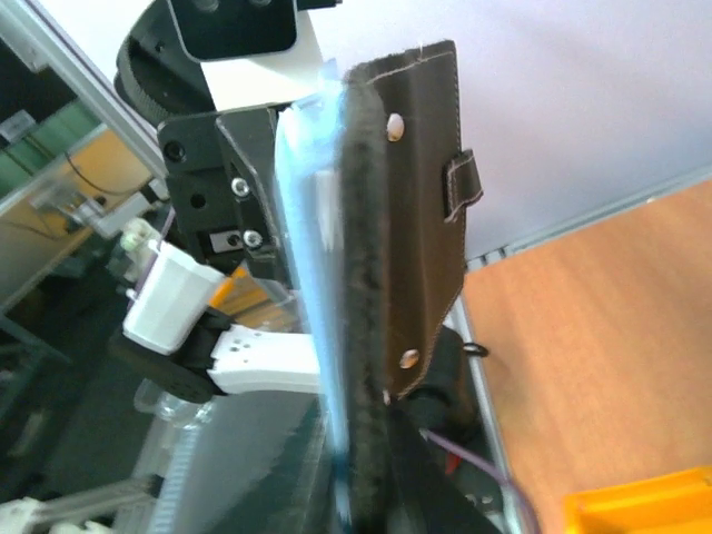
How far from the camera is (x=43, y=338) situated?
11.701ft

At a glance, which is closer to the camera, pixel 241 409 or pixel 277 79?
pixel 277 79

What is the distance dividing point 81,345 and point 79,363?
0.809 ft

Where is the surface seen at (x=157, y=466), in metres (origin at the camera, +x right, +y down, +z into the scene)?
(-0.314, 0.326, 0.696)

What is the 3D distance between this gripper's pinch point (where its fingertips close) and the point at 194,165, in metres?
0.12

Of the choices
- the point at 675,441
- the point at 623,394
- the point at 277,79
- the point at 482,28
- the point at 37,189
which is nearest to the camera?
the point at 277,79

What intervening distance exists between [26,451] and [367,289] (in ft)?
11.56

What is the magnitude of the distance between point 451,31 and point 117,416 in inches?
104.30

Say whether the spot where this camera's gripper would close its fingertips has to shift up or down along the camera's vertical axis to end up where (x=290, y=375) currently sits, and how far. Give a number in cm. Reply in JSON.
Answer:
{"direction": "down", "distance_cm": 7.9}

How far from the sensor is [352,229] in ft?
0.23

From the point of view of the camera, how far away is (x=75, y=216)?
2.351 ft

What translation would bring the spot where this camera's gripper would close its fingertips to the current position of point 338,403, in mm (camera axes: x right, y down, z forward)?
(-3, -10, -22)

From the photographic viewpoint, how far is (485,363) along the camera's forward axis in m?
0.54

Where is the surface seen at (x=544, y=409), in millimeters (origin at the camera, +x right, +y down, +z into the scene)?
(203, 154, 459)

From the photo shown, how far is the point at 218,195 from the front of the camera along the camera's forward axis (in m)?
0.19

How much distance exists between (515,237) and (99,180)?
2.275 feet

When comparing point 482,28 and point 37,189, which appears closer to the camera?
point 482,28

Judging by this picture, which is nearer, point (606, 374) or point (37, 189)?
point (606, 374)

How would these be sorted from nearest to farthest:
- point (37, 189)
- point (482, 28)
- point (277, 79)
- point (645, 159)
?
point (277, 79) < point (482, 28) < point (645, 159) < point (37, 189)

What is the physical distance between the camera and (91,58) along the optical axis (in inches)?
21.35

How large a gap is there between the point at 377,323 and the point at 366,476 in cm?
2.6

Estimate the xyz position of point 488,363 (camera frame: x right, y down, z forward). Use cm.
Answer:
(16.6, 12.1, 53.2)

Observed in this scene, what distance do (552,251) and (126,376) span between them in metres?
2.80

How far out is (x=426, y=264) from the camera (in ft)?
0.33

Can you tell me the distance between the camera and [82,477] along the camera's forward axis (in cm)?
219.4

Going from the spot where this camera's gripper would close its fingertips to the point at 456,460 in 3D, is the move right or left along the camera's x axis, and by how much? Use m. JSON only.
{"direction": "right", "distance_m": 0.108}

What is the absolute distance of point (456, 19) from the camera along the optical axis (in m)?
0.51
